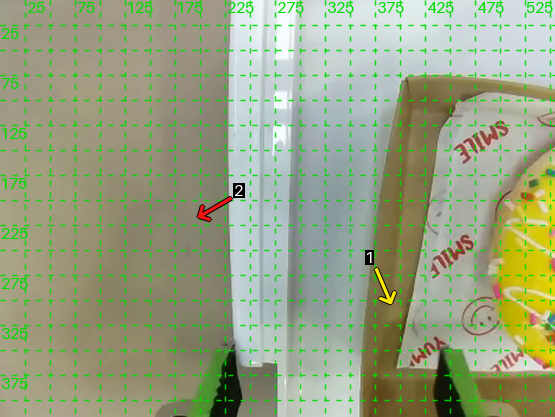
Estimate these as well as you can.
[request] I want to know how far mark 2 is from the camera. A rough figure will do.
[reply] Roughly 163 millimeters from the viewpoint.
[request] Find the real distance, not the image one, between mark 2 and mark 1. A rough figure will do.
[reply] I get 80 millimeters.
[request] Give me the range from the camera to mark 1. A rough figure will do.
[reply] Around 158 millimeters.
